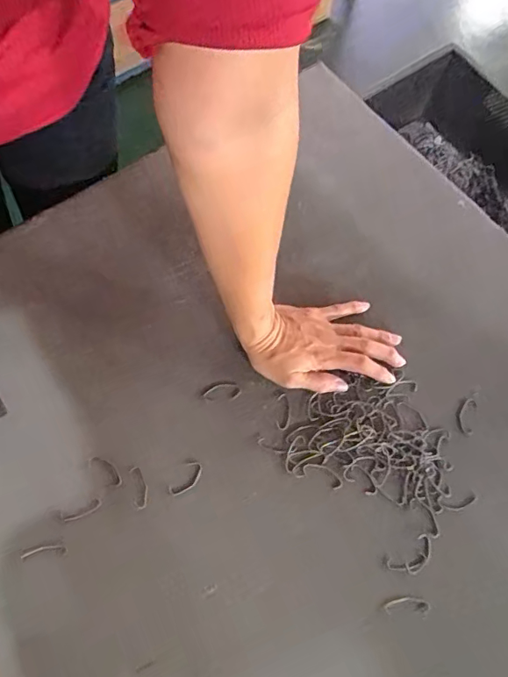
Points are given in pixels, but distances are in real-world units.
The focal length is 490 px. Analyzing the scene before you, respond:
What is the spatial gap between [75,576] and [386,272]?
1.464 ft

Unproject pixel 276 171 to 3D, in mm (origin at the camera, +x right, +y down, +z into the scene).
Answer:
(13, -105, 327)

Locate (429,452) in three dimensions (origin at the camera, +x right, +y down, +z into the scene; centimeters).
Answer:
(16.5, 11.0, 46.4)

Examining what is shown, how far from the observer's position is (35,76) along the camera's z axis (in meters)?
0.409

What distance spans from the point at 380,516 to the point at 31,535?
1.036 feet

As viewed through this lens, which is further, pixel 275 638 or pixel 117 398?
pixel 117 398

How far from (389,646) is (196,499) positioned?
0.207 m

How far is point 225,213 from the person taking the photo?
13.29 inches

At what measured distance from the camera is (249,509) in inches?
16.92

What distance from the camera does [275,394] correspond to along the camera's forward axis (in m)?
0.481

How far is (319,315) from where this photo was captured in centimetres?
50.0

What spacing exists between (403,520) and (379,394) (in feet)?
0.395

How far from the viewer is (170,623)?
38.3cm

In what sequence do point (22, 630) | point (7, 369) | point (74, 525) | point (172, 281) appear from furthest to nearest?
point (172, 281), point (7, 369), point (74, 525), point (22, 630)

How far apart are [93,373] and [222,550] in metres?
0.217

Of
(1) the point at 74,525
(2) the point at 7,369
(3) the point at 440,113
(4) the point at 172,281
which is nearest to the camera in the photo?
(1) the point at 74,525

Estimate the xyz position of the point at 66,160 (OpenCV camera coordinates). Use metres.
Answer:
(-0.225, -0.208, 0.592)

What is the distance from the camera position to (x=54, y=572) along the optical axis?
0.394m

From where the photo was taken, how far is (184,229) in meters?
0.579

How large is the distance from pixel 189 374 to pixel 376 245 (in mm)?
263

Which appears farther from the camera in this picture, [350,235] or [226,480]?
[350,235]

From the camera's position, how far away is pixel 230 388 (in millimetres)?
487

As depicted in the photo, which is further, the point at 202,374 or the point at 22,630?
the point at 202,374
